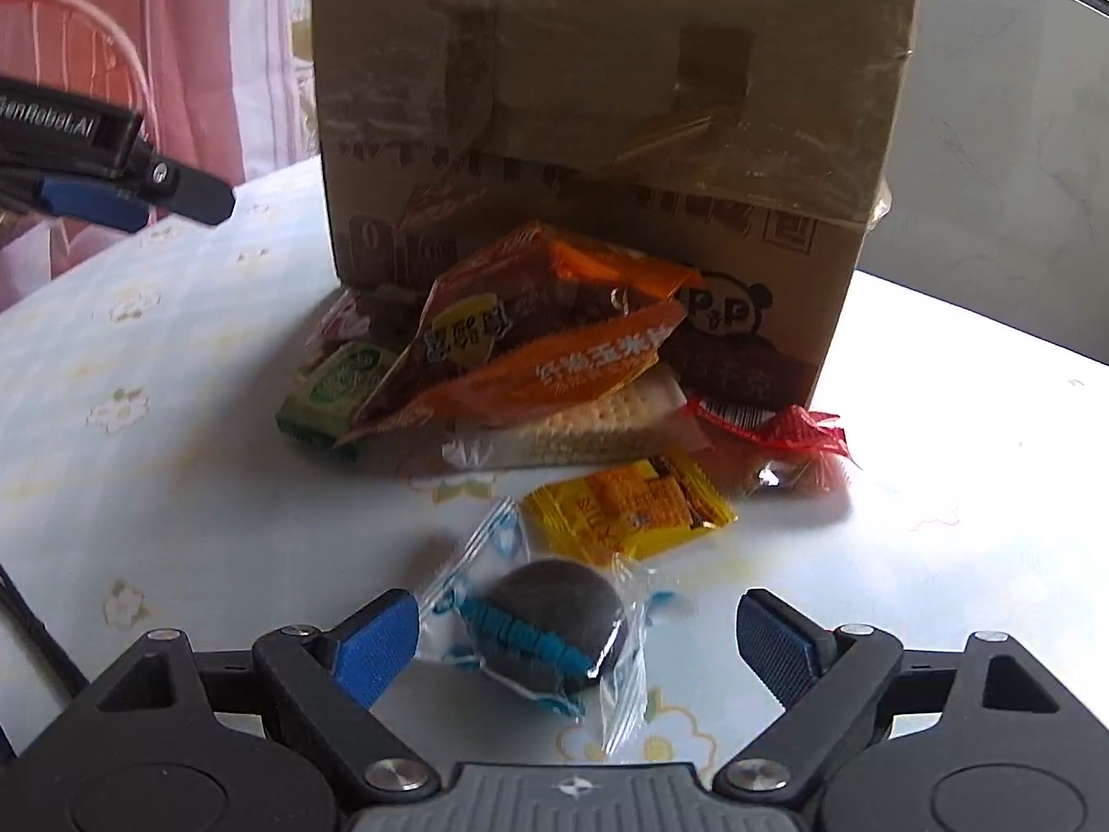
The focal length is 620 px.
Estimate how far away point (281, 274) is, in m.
0.381
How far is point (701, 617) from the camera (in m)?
0.200
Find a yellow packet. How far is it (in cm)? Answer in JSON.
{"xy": [629, 512], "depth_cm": 21.9}
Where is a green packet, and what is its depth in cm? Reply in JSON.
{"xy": [334, 389], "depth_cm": 25.7}
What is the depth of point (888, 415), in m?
0.294
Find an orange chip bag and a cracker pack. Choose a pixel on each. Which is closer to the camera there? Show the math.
Orange chip bag: pixel (540, 340), depth ~ 18.5 cm
Cracker pack: pixel (580, 432), depth ~ 24.3 cm
Compare the depths: 18.5 < 24.3
Answer: orange chip bag
